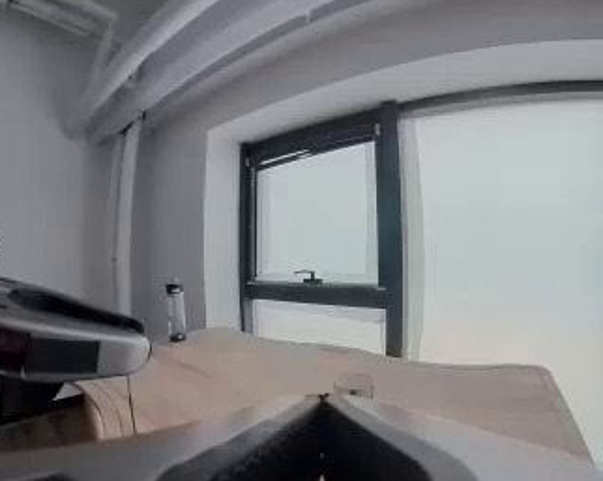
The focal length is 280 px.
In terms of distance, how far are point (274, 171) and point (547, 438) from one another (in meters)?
1.672

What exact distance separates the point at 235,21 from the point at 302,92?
41.0 cm

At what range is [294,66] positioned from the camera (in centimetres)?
122.1

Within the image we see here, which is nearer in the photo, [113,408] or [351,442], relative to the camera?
[351,442]

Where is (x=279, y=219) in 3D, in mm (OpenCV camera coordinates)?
(-127, -122, 1659)

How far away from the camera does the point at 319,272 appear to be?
150.3 centimetres

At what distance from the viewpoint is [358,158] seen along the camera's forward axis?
1389 mm

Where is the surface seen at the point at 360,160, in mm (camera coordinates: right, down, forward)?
(294, -409, 1382)

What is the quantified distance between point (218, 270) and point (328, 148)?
35.28 inches

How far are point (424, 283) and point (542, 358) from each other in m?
0.612

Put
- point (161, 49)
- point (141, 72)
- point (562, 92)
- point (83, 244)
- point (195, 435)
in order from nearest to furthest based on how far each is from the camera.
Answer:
1. point (195, 435)
2. point (562, 92)
3. point (161, 49)
4. point (141, 72)
5. point (83, 244)

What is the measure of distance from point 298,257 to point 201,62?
1.118 m

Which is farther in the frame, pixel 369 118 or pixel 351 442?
pixel 369 118

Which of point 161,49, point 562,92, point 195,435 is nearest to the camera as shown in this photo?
point 195,435

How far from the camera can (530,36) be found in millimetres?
674

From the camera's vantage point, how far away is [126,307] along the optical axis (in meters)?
1.686

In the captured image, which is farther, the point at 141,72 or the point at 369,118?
the point at 141,72

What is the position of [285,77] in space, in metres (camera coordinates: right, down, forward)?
(-0.082, -0.773, 1.250)

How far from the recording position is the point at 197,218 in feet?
5.050

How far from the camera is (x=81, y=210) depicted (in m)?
1.865

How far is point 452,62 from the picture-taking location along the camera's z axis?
0.888 m

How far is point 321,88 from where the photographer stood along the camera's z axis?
1148 mm

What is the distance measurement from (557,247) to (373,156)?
92.1 centimetres
